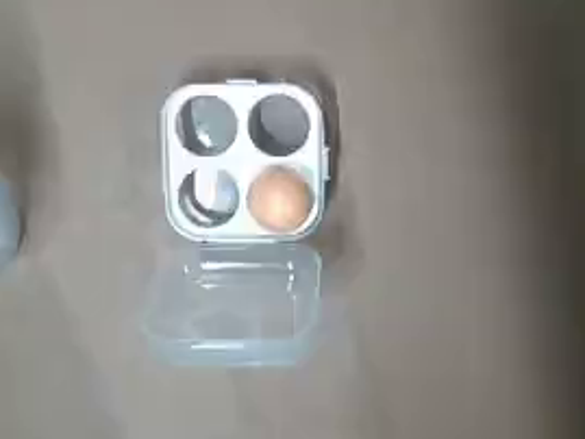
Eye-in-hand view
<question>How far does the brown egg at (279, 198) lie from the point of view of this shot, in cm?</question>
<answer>Around 53.8 cm.</answer>
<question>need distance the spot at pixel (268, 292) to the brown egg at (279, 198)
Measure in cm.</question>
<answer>My estimate is 6.0 cm.</answer>
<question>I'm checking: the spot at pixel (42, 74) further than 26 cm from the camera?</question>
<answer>yes</answer>
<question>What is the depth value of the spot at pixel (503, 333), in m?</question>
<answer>The depth is 0.586 m.</answer>
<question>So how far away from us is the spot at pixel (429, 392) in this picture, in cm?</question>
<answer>The depth is 59.7 cm.</answer>
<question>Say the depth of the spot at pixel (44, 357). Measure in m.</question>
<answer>Looks like 0.615 m.</answer>
